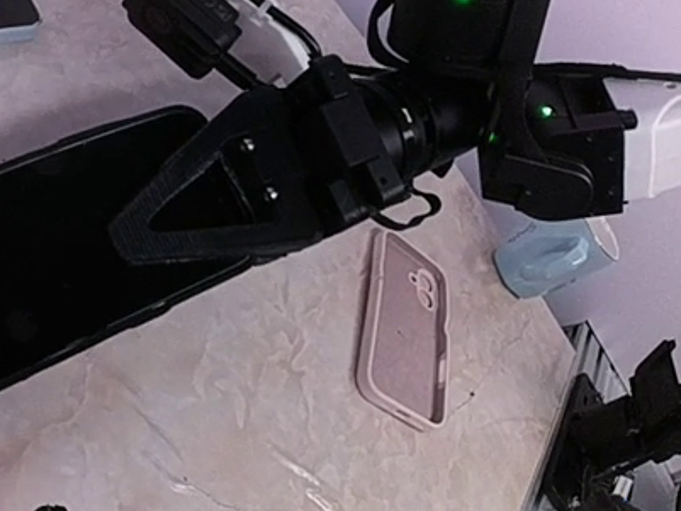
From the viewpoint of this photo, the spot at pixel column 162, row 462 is 252mm away.
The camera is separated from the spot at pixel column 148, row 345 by 277mm.
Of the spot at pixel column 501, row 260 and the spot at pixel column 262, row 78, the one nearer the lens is the spot at pixel column 262, row 78.
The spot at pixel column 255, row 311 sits 340mm from the camera.
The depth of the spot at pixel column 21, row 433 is 211mm.
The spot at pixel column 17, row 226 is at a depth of 193mm.
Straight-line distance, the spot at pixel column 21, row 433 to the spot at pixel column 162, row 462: 66mm.
